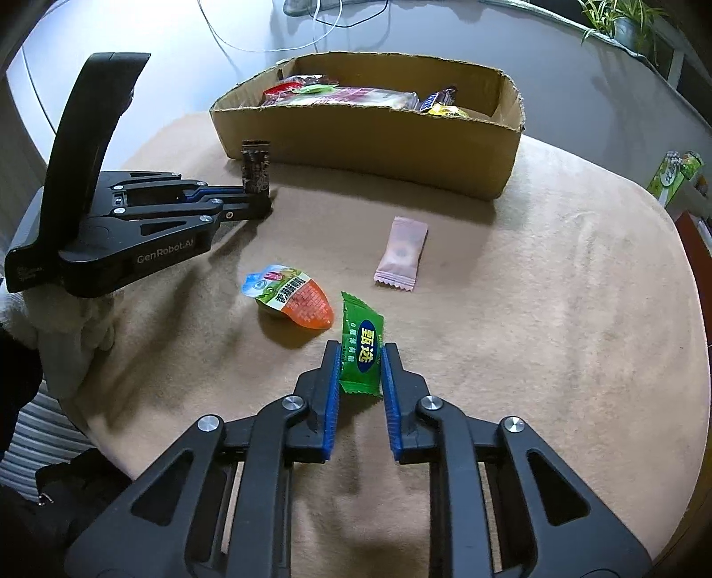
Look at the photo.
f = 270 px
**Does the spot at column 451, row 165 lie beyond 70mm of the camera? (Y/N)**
Y

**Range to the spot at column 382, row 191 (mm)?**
191mm

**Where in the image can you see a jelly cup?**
column 289, row 295

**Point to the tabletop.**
column 556, row 311

